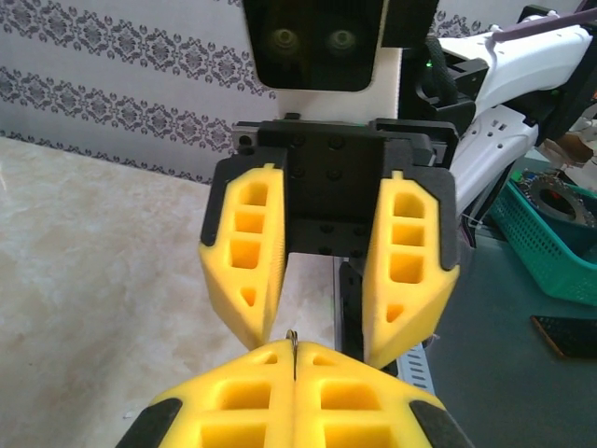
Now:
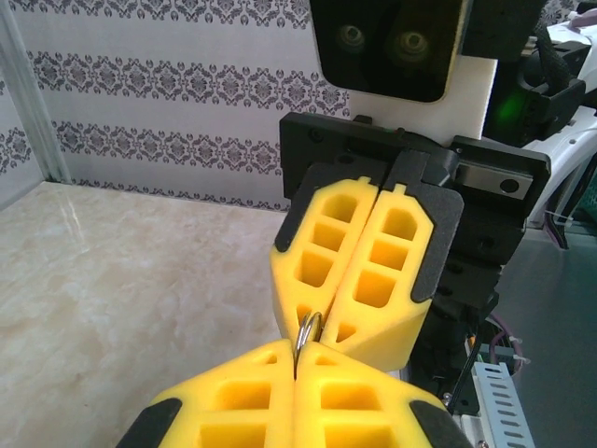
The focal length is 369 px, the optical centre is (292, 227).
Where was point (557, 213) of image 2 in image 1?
[471, 216]
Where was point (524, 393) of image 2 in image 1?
[433, 362]
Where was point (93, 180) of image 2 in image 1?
[27, 135]
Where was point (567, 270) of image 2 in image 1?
[474, 265]
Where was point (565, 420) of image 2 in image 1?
[460, 383]
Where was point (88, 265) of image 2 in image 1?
[27, 225]
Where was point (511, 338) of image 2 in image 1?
hidden
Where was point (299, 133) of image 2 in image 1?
moved
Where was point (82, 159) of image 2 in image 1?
[16, 110]
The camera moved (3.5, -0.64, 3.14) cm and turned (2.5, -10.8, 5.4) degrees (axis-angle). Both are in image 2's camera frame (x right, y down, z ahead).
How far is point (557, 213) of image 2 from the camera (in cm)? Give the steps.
In image 1: (471, 216)
Lens distortion: small
Without the rotation = (471, 216) rotated by (-2.5, 10.8, -5.4) degrees = (565, 209)
Shift in x = 565 - 557 = 8 px, too small to triangulate
Depth by eye ≈ 64.5 cm
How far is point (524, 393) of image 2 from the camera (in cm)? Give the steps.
In image 1: (433, 362)
Lens distortion: small
Without the rotation = (433, 362) rotated by (-2.5, 10.8, -5.4) degrees = (538, 376)
Shift in y = 376 - 393 = -17 px
Pixels from centre = 376 - 227 = 149 px
Depth = (focal length * move down - pixels from centre * move ahead) / shift = (369 * (-0.64) - 149 * 3.14) / (-17) = (-236.16 - 467.86) / (-17) = -704.02 / (-17) = 41.4 cm
